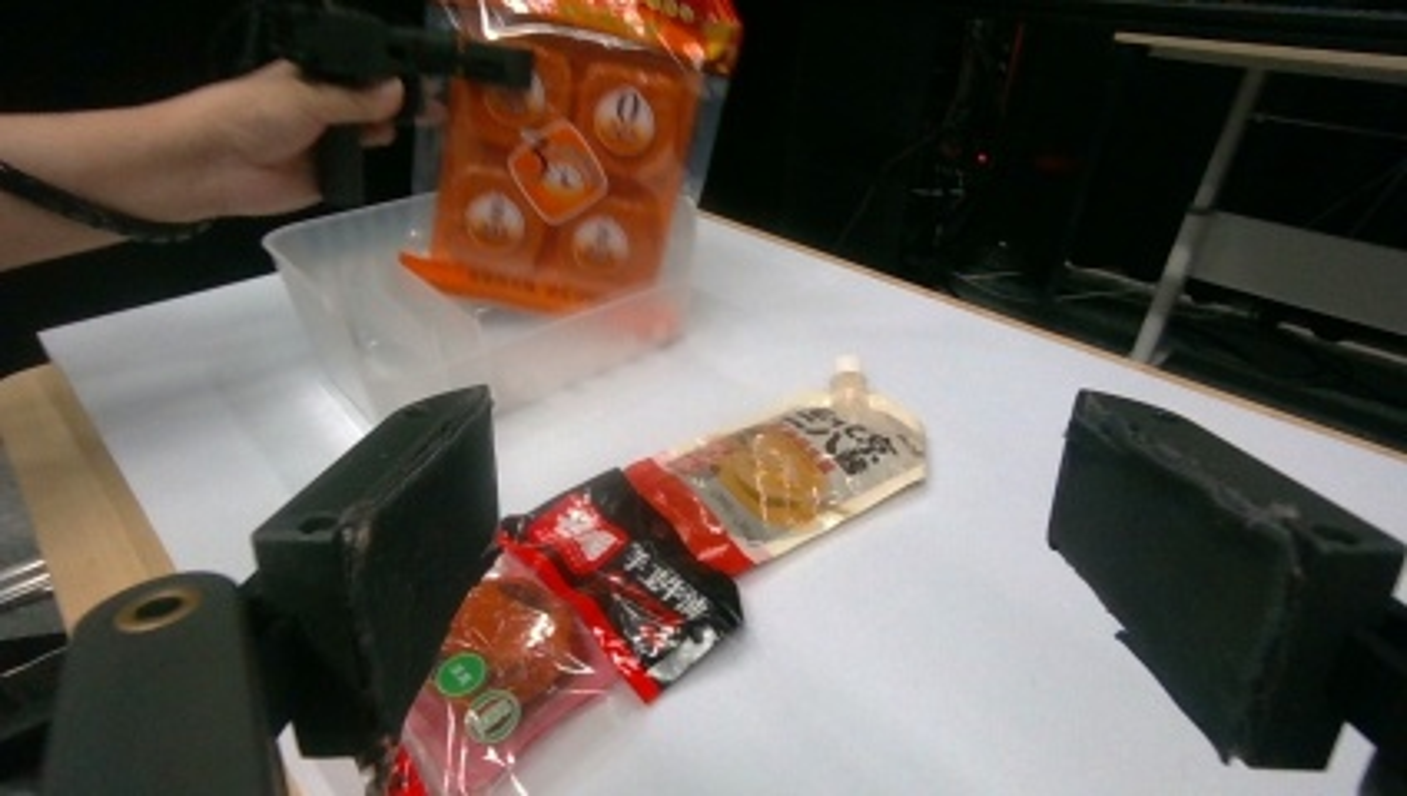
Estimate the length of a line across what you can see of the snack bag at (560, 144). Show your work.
Real size: about 16.3 cm
Edge pixels: (446, 126), (705, 167)
Apparent size = sqrt((705 - 446)^2 + (167 - 126)^2) = 262 px
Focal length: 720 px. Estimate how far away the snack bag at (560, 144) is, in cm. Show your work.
Distance = focal length * real size / apparent size = 720 * 16.3 / 262 = 44.8 cm
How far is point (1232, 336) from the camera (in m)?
1.814
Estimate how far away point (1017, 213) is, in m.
2.023
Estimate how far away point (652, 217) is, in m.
0.472
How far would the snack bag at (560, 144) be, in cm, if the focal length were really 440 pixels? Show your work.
Distance = focal length * real size / apparent size = 440 * 16.3 / 262 = 27.4 cm
